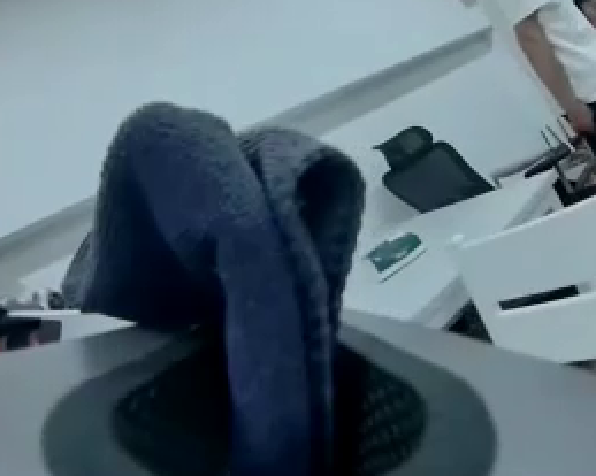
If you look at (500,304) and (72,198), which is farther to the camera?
(72,198)

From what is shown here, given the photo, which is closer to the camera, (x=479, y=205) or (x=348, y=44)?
(x=479, y=205)

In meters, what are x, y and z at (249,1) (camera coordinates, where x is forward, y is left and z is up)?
(1.565, 0.263, 1.257)

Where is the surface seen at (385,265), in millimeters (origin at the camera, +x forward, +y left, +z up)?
(946, -233, -78)

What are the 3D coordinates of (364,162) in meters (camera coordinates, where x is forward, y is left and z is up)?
(1.796, -0.355, 0.391)

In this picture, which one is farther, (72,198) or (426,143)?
(426,143)

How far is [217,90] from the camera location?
1.473 meters

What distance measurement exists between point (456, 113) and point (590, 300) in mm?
1956

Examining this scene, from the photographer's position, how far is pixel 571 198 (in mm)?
1233

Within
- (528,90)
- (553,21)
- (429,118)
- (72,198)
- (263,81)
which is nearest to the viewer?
(553,21)

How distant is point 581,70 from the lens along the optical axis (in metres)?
0.836

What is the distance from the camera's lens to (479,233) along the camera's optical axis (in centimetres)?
79.7

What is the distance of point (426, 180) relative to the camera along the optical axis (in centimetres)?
154.5

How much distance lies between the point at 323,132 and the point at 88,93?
1162mm

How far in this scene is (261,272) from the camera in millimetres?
71

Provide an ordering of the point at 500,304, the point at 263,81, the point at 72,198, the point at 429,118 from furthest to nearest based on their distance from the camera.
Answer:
the point at 429,118, the point at 263,81, the point at 72,198, the point at 500,304

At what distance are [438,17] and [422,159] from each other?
1208 mm

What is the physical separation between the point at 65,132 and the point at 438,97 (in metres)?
2.090

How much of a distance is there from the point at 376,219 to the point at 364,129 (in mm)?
496

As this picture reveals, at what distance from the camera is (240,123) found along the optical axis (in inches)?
58.65

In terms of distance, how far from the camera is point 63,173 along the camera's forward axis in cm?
125.3

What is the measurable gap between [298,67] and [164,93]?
67.9cm

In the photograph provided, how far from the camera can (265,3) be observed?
1.596 metres
